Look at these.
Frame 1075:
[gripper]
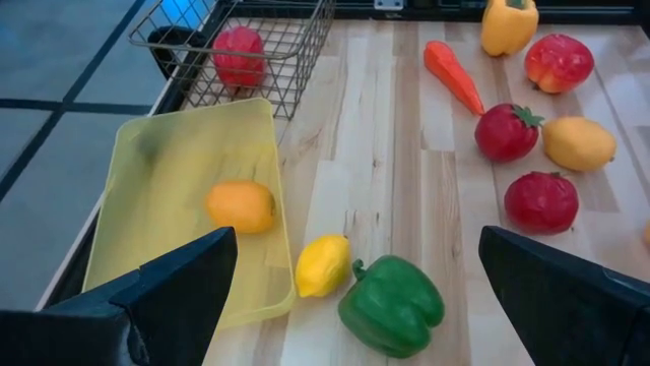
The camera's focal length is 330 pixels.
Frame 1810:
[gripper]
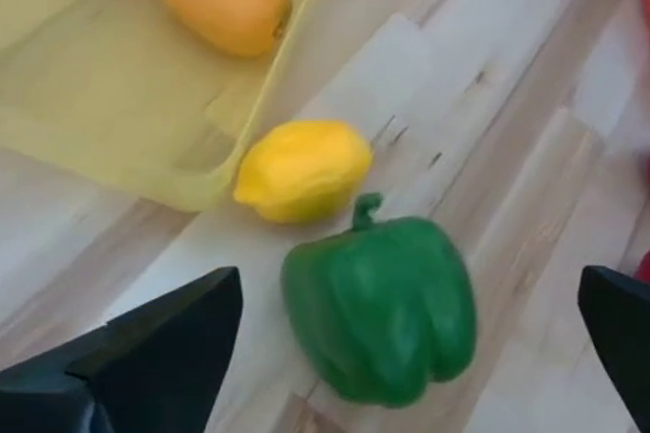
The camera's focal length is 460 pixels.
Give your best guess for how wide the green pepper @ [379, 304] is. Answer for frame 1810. 0.078 m
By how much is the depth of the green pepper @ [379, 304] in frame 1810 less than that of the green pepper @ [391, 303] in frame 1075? 0.090 m
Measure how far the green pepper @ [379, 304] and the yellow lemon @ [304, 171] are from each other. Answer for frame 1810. 0.074 m
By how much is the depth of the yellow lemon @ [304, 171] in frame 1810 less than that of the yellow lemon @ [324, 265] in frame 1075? 0.100 m
